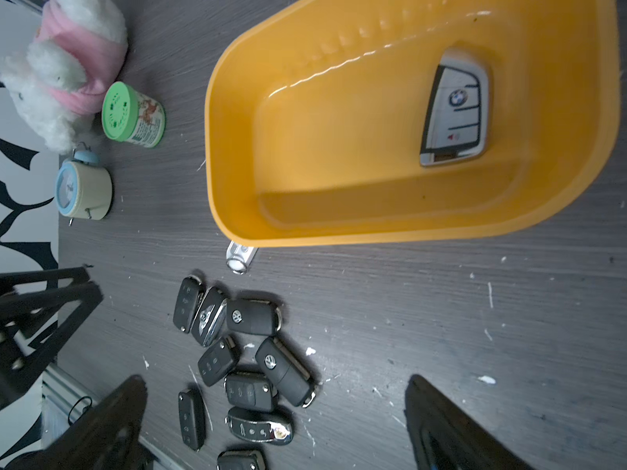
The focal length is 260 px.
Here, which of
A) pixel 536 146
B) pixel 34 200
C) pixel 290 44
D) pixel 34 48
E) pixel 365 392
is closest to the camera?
pixel 536 146

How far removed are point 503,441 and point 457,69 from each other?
0.242 meters

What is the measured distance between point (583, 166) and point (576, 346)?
0.377ft

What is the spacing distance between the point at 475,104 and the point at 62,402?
82.6cm

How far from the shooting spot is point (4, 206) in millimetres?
475

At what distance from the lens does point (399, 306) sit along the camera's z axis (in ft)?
0.749

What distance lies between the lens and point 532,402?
19.4 centimetres

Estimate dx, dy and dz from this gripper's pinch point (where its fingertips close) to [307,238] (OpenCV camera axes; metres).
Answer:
(0.005, -0.048, 0.096)

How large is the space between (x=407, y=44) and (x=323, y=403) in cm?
30.2

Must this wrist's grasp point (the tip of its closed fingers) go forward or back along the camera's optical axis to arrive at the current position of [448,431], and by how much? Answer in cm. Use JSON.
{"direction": "back", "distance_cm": 1.9}

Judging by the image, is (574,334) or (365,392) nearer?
(574,334)

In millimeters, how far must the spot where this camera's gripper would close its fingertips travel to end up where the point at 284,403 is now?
218

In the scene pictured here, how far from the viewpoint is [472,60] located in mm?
192

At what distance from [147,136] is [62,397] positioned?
56.7 cm

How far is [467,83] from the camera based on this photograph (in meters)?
0.191

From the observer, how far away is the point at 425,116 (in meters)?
0.203

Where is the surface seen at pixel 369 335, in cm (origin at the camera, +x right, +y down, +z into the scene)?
(4.7, 8.3, 23.9)

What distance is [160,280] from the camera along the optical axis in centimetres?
37.1

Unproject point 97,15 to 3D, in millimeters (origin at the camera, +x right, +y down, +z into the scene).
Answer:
(-277, -263, 307)

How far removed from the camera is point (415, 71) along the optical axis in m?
0.217

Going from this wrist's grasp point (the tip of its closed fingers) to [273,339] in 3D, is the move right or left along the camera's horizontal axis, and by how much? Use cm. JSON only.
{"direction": "left", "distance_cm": 3.2}

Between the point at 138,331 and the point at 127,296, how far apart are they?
5.9 cm

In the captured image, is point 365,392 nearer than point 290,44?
No

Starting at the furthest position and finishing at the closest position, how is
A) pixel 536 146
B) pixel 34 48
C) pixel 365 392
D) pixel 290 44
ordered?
pixel 34 48 > pixel 365 392 > pixel 290 44 > pixel 536 146

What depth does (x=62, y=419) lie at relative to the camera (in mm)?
498

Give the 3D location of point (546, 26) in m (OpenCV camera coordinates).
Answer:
(0.132, -0.111, 0.169)

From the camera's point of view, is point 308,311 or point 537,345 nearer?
point 537,345
